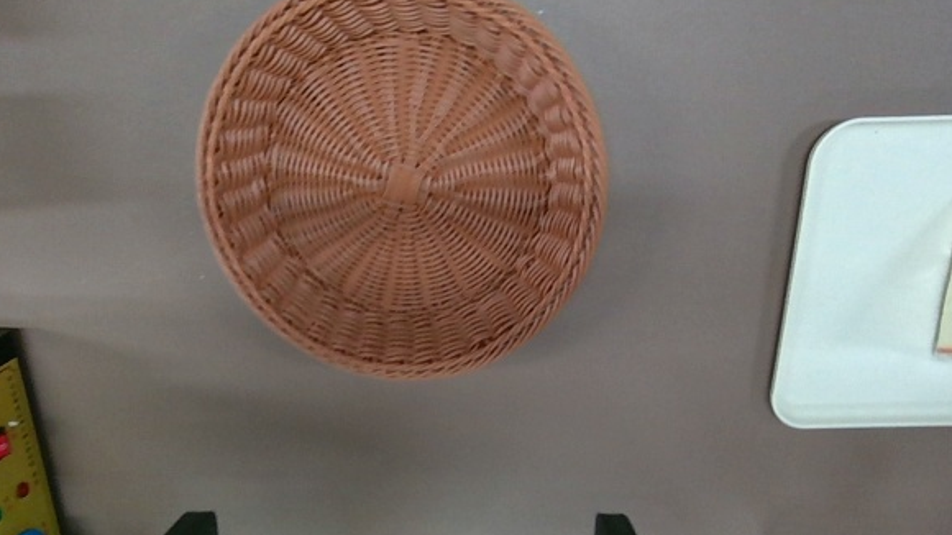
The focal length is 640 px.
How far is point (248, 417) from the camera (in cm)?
58.8
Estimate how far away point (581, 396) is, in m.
0.572
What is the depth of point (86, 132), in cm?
49.8
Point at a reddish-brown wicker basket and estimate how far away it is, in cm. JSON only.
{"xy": [406, 163], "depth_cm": 48.8}
